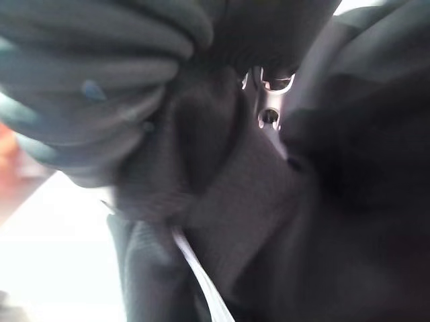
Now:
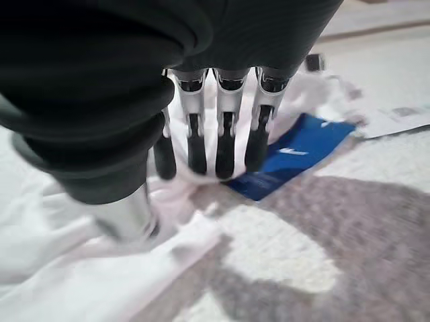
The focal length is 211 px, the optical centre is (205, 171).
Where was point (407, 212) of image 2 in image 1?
out of view
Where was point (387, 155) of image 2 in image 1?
out of view
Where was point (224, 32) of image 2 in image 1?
on the gripper
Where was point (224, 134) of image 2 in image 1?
moved
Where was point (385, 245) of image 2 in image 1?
out of view
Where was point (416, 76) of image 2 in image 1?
out of view
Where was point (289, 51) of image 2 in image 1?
on the gripper
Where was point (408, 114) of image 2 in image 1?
out of view
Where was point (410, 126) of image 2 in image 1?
out of view
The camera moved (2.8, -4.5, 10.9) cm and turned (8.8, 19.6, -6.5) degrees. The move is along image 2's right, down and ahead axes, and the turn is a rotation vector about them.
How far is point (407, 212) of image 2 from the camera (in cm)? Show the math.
Same point in image 1: out of view, so can't triangulate
Depth by eye ≈ 15.1 cm
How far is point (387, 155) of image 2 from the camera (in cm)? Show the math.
Same point in image 1: out of view, so can't triangulate
Depth by eye ≈ 20.1 cm
